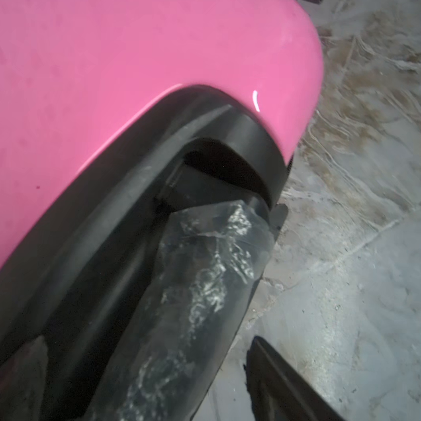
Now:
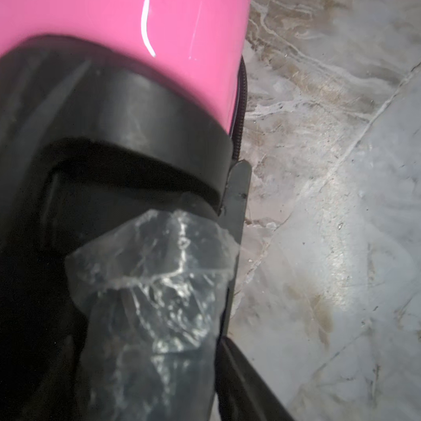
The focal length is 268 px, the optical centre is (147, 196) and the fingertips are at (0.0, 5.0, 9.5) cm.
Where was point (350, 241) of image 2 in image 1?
[343, 323]
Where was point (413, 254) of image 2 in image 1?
[396, 353]
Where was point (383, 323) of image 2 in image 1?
[358, 407]
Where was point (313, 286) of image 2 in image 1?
[303, 351]
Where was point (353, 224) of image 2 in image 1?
[349, 309]
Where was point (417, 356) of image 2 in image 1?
out of view
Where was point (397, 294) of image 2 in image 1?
[375, 384]
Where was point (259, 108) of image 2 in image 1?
[292, 190]
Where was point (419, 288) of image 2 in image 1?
[396, 385]
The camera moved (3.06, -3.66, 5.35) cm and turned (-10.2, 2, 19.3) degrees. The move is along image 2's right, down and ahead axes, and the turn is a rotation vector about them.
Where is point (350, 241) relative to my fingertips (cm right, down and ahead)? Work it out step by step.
Match in image 1: (343, 323)
Lens distortion: small, but non-square pixels can throw off triangulation
Estimated depth: about 23.4 cm
Right of the camera: about 17.7 cm
Down from the camera: about 3.6 cm
Offset = (right, down, depth) - fingertips = (17.7, 3.6, 23.4) - (0.0, 5.0, 9.5) = (17.7, -1.4, 13.9) cm
Between the fingers? no
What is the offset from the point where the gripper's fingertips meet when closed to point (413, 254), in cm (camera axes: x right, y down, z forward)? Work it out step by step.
Match in image 1: (396, 353)
Lens distortion: small, but non-square pixels can throw off triangulation
Estimated depth: about 22.4 cm
Right of the camera: about 22.3 cm
Down from the camera: about 4.5 cm
Offset = (right, down, depth) - fingertips = (22.3, 4.5, 22.4) - (0.0, 5.0, 9.5) = (22.3, -0.5, 12.9) cm
Between the fingers? no
